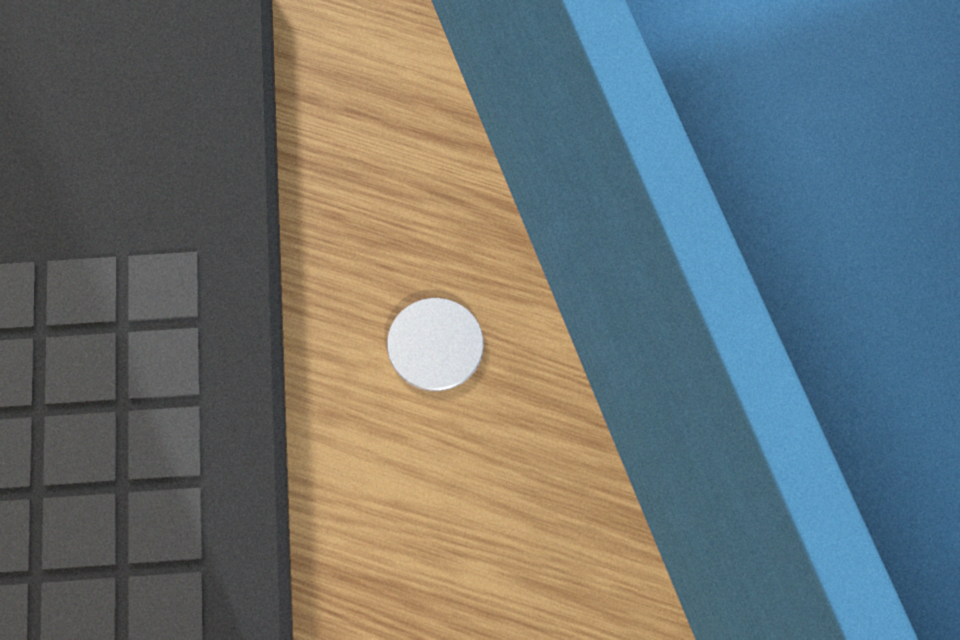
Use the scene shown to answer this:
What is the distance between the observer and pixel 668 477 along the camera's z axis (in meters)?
0.335

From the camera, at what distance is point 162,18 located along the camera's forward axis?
404 millimetres

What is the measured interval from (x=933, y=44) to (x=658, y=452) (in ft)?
0.484

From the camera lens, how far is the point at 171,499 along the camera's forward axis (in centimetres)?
36.3

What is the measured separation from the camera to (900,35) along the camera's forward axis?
414 millimetres

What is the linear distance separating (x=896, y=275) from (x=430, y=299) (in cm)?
11.3

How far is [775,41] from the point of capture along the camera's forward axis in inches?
16.28

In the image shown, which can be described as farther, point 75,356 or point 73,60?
point 73,60

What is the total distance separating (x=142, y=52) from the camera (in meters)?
0.401

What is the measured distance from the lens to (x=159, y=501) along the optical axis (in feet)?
1.190

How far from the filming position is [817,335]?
38.8 cm

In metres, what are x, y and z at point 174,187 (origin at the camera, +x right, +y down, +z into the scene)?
(-0.073, -0.032, 0.389)

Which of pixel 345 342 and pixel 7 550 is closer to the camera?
pixel 7 550

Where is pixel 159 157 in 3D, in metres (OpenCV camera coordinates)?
(-0.077, -0.039, 0.392)

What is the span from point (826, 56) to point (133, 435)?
19.6 centimetres

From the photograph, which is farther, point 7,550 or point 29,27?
point 29,27

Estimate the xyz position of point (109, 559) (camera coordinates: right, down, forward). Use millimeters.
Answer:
(-82, 53, 358)

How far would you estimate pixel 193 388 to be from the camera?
0.372 metres

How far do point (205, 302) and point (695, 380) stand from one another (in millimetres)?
140

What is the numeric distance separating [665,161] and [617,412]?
0.336ft

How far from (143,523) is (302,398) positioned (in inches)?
1.90
